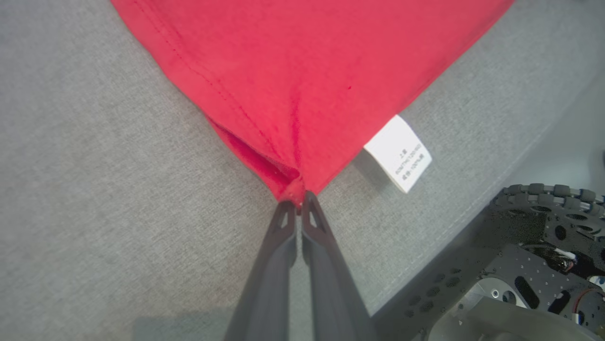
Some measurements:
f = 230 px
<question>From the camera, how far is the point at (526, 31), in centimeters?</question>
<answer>Maybe 19.3 centimeters.</answer>
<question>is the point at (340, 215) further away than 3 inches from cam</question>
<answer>Yes</answer>
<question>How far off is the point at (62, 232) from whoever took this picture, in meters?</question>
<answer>It's roughly 0.110 meters from the lens.</answer>
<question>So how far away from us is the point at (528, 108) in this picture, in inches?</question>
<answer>Approximately 7.1 inches.</answer>
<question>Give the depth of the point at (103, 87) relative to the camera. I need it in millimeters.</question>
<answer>It's 123 millimeters away.</answer>
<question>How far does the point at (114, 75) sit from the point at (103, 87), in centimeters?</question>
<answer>About 0.9 centimeters apart.</answer>
